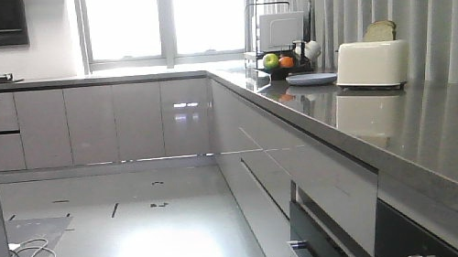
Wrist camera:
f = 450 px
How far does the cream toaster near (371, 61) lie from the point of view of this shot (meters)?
1.5 m
